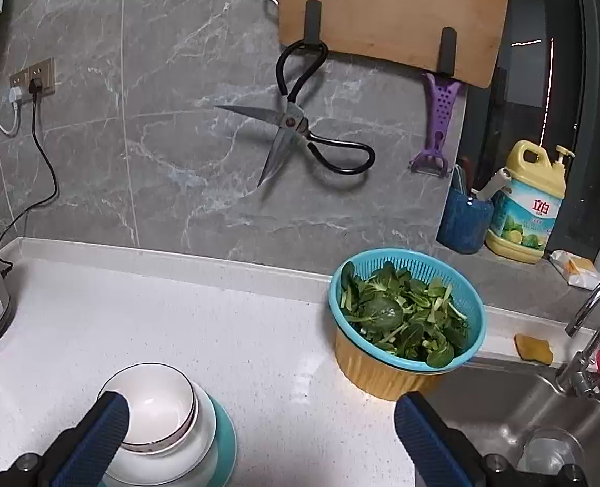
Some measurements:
sensor-to-yellow detergent bottle at (x=528, y=205) distance: 24 inches.
the surface at (x=181, y=355) camera depth: 22 inches.
the surface at (x=351, y=88) distance from lens: 22 inches.
est. distance the surface at (x=301, y=213) to the yellow detergent bottle at (x=528, y=205): 21 inches.
the surface at (x=301, y=213) camera depth: 27 inches.
